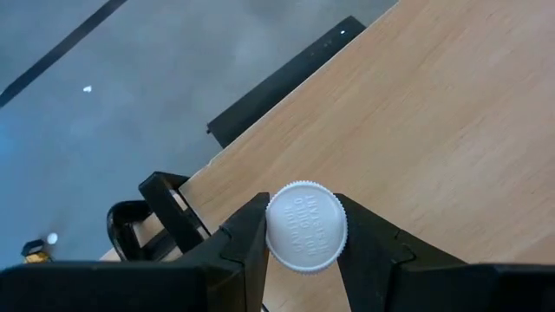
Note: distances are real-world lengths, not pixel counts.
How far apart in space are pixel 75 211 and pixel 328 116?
3.034 ft

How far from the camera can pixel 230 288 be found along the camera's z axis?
0.149ft

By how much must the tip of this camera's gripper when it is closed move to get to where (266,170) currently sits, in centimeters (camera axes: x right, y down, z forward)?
(-1.7, -1.2, 4.7)

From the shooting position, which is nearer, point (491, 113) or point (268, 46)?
point (491, 113)

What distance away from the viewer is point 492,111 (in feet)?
0.469

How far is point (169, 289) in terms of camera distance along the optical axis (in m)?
0.035

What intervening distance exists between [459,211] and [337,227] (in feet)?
0.290

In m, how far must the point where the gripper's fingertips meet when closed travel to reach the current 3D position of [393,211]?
0.060

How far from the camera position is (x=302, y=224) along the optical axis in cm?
8.8

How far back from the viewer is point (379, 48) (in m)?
0.155

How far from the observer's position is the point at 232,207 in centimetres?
15.7

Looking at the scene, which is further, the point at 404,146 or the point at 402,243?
the point at 404,146

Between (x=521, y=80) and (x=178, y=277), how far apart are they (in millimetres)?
183

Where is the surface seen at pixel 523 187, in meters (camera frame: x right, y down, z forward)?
(0.120, 0.014, 0.136)

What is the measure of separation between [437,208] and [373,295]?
9.0 cm

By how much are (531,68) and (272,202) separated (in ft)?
0.505

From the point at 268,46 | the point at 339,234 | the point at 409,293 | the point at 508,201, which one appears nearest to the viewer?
the point at 409,293

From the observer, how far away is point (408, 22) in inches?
6.10

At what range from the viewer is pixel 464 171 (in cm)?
14.1

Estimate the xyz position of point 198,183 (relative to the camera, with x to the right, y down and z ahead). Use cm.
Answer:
(-4.7, 1.4, 16.1)

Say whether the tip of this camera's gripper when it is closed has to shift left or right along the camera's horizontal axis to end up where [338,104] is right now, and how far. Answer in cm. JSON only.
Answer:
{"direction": "right", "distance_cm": 2.3}

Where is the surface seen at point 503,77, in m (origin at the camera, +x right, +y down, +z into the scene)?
(0.117, -0.042, 0.144)

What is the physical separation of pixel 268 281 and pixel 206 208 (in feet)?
0.175

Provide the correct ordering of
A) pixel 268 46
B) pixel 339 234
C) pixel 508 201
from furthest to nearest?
pixel 268 46 > pixel 508 201 > pixel 339 234

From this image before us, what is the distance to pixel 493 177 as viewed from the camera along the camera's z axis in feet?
0.455

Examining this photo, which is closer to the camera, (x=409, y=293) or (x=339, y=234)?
(x=409, y=293)

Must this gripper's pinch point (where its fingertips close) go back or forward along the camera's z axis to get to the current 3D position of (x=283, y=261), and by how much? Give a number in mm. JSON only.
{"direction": "back", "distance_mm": 24}
